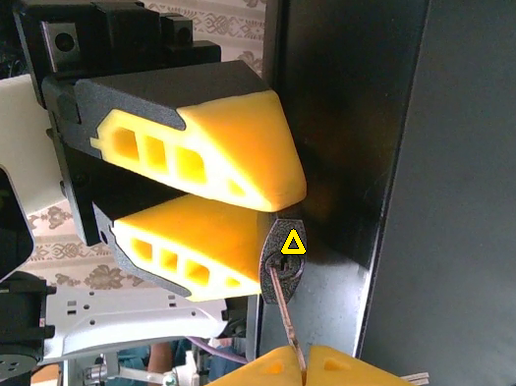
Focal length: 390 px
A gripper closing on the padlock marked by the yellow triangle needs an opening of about 1.3 centimetres.
